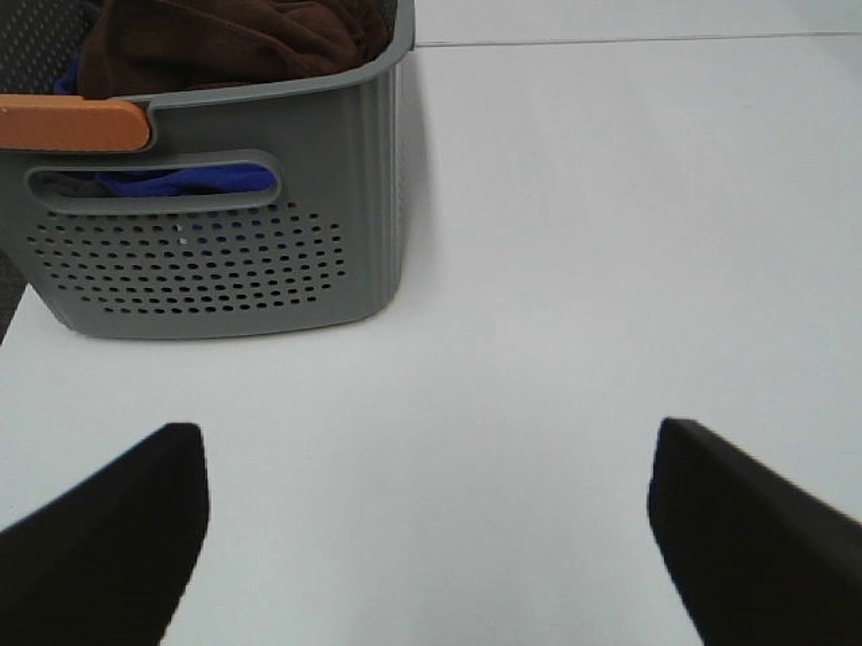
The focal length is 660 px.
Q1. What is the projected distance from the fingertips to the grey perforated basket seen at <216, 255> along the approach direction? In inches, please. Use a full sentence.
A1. Along the gripper's pointing direction, the grey perforated basket seen at <216, 255> lies ahead of the fingertips by 10.2in.

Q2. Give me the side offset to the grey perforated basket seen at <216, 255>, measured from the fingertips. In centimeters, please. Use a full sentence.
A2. Compared with the fingertips, the grey perforated basket seen at <216, 255> sits off to the side by 11.6cm left.

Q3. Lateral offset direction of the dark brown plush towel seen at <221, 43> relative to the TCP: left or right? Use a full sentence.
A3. The side of the gripper that the dark brown plush towel seen at <221, 43> is on is the left.

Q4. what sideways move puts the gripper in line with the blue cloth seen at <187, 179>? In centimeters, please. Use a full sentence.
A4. Centering the tool tip on the blue cloth seen at <187, 179> calls for a sideways translation of 12.2cm left.

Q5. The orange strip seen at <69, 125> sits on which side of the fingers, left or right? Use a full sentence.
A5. In this image, the orange strip seen at <69, 125> sits on the gripper's left.

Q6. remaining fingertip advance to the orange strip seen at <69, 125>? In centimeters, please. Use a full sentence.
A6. Along the tool axis, the orange strip seen at <69, 125> sits beyond the tool tip by 20.3cm.

